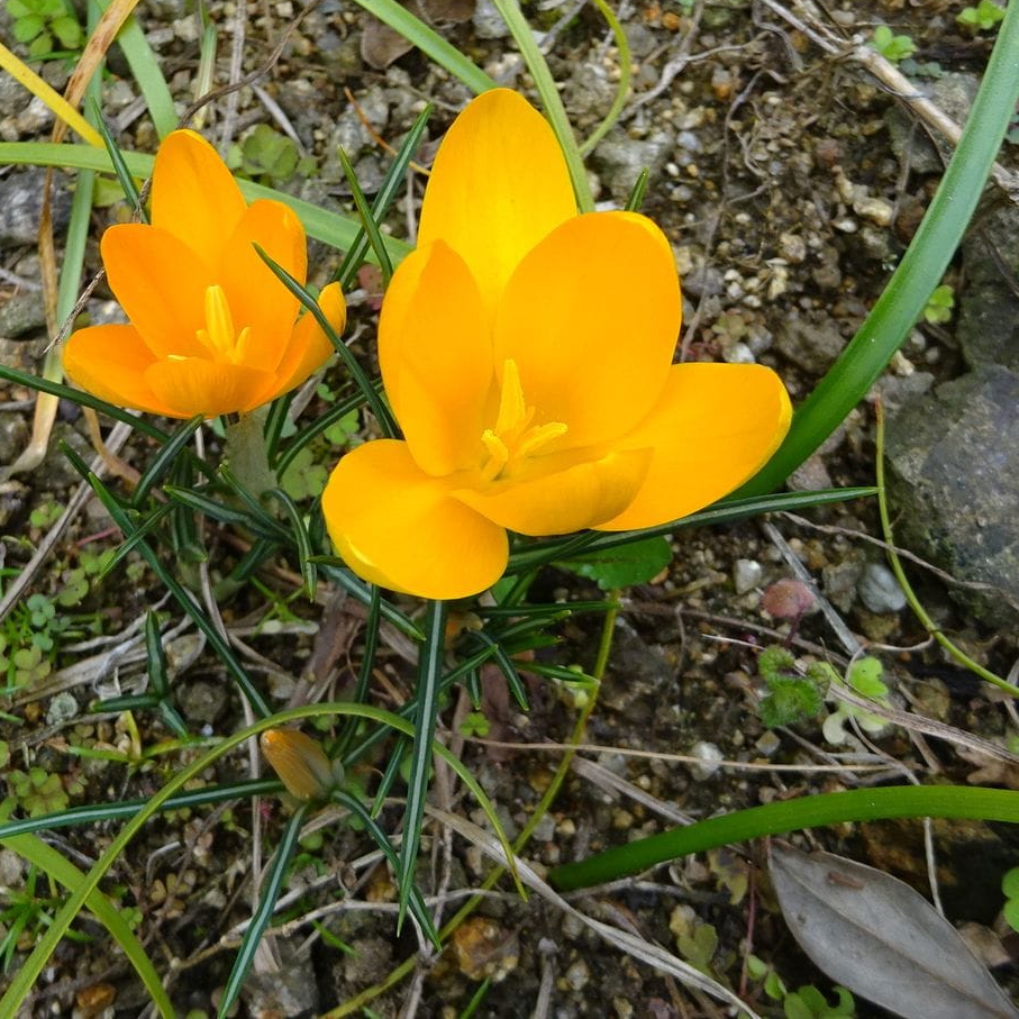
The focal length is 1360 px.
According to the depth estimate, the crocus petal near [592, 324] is 16 cm from the camera.
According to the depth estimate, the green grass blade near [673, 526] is 18 cm from the camera.
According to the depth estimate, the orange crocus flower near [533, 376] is 17 cm from the camera.
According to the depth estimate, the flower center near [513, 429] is 16 cm from the camera.
